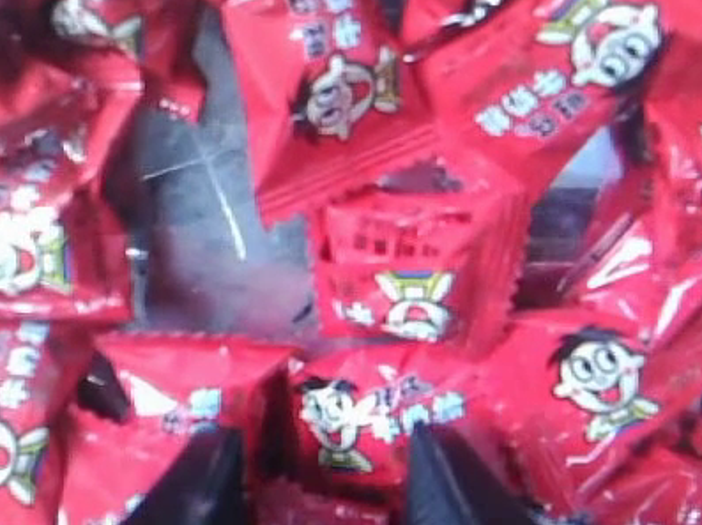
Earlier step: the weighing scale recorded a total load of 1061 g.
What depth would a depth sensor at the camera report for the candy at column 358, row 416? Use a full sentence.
Along the camera's viewing axis, the candy at column 358, row 416 is 13.2 cm out.
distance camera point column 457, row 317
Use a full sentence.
From where the picture was taken, point column 457, row 317 is about 12.0 cm away.
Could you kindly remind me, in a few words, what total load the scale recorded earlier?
1061 g
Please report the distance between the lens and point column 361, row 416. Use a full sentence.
From the lens, point column 361, row 416 is about 13.1 cm away.
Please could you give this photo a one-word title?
Sweets
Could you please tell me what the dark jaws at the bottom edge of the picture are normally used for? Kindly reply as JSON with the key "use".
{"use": "gripping and picking up objects"}
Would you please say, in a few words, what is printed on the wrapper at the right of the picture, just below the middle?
A cartoon boy with black hair
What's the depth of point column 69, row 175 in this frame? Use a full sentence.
The depth at point column 69, row 175 is 12.2 cm.
